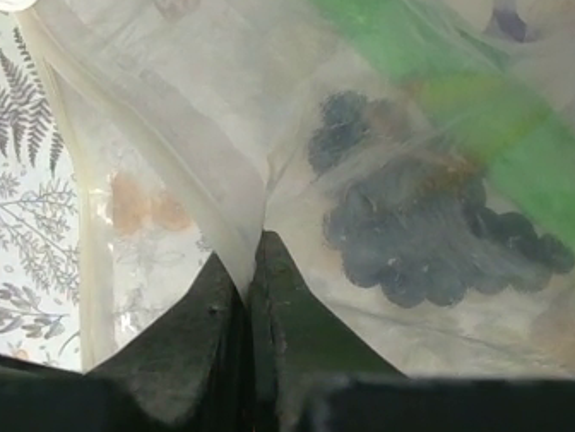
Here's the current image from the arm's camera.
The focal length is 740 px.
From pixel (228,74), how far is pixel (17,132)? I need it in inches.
About 12.9in apart.

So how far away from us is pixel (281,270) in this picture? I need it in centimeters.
Looks like 12.2cm.

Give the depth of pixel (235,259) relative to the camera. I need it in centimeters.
Estimated at 12.6cm.

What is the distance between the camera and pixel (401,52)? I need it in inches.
Close to 9.7in.

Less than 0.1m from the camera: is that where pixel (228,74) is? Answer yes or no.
no

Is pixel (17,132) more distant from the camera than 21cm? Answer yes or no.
yes

